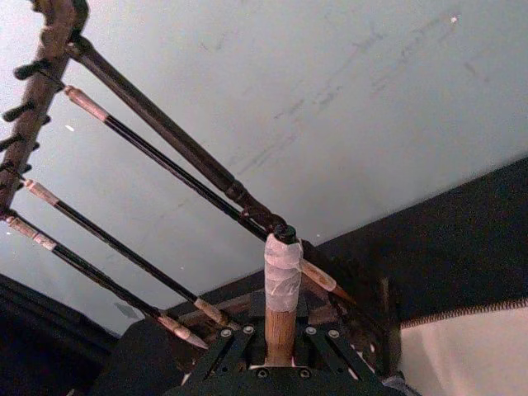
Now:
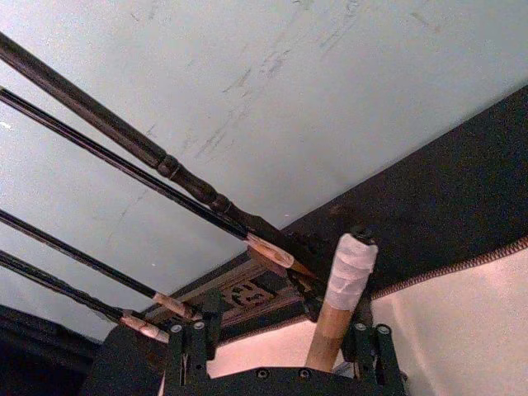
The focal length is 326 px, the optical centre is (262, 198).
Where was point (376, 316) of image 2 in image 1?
[405, 345]
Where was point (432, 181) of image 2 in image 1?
[468, 220]
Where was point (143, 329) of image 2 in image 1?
[176, 330]
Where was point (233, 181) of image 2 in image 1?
[272, 198]
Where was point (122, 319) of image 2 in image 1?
[159, 319]
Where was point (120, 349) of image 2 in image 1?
[140, 345]
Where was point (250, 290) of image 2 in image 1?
hidden
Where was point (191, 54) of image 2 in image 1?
[250, 81]
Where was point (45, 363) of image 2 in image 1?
[66, 349]
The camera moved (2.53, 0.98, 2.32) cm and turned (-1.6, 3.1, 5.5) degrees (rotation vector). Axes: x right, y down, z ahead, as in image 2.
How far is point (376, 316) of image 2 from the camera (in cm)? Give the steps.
Same point in image 1: (405, 345)
Lens distortion: small
With the camera's turn undone = (405, 345) rotated by (1.6, -3.1, -5.5) degrees = (395, 318)
Parallax in x = 395 - 376 = 19 px
Pixels from centre = 395 - 262 = 133 px
Depth = (focal length * move right - pixels from centre * move ahead) / parallax = (326 * 2.53 - 133 * 2.32) / 19 = (824.78 - 308.56) / 19 = 516.22 / 19 = 27.2 cm
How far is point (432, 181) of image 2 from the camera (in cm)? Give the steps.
Same point in image 1: (468, 220)
Lens distortion: small
With the camera's turn undone = (468, 220) rotated by (1.6, -3.1, -5.5) degrees = (445, 192)
Parallax in x = 445 - 432 = 13 px
Pixels from centre = 445 - 262 = 183 px
Depth = (focal length * move right - pixels from centre * move ahead) / parallax = (326 * 2.53 - 183 * 2.32) / 13 = (824.78 - 424.56) / 13 = 400.22 / 13 = 30.8 cm
